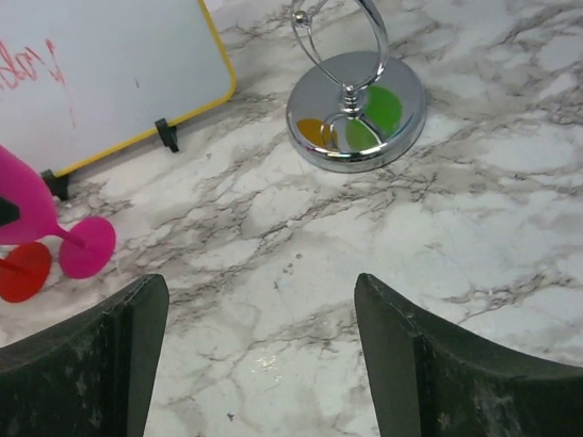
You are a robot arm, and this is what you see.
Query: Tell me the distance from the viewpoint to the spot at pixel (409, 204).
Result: 0.402 m
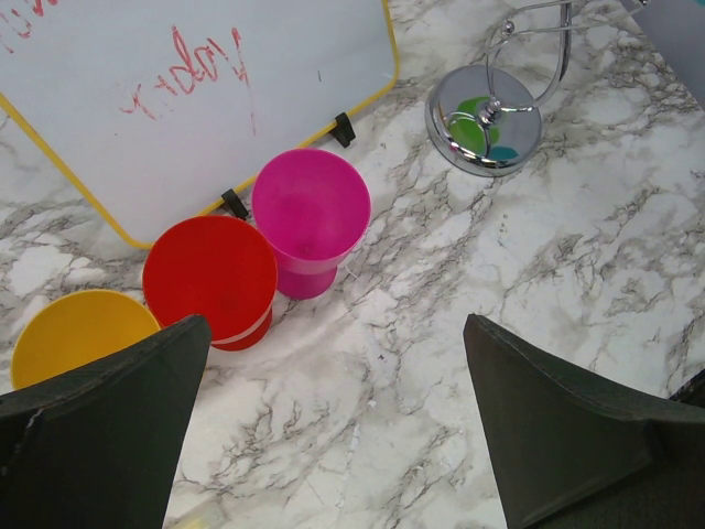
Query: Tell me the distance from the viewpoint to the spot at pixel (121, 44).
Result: 0.324 m
